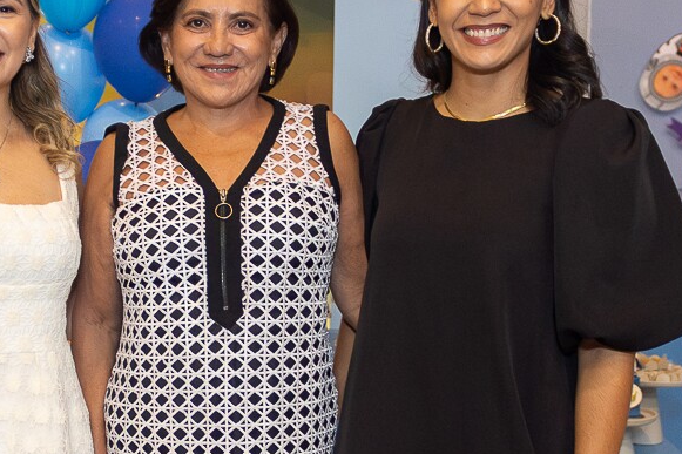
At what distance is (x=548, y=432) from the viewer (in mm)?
1678

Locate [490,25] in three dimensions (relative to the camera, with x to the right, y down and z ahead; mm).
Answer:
(222, -305, 1692)

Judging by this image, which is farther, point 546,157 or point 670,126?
point 670,126

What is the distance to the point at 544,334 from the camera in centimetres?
166

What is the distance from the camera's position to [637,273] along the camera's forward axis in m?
1.63

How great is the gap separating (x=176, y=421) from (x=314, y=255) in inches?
14.3

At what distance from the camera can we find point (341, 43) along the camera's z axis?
3485 millimetres

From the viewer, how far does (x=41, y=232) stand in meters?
1.72

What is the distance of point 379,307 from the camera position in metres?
1.70

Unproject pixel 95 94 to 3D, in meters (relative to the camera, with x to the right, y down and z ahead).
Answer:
(-0.70, -0.38, 3.06)

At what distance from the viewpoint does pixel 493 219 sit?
165 centimetres

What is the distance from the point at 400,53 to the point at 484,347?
6.73ft

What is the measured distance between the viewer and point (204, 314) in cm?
179

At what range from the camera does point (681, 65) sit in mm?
6070

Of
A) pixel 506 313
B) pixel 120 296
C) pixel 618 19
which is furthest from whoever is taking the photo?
pixel 618 19

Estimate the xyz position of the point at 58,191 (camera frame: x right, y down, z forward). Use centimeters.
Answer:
(-48, -6, 181)

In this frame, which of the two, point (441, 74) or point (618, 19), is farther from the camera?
point (618, 19)

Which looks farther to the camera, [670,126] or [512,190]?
[670,126]

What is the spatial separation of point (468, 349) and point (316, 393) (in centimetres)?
33

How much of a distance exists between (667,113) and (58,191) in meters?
4.91

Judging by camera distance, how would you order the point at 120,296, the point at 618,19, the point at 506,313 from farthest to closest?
the point at 618,19 → the point at 120,296 → the point at 506,313

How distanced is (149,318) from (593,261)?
2.34 feet

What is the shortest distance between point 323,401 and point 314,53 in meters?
4.80
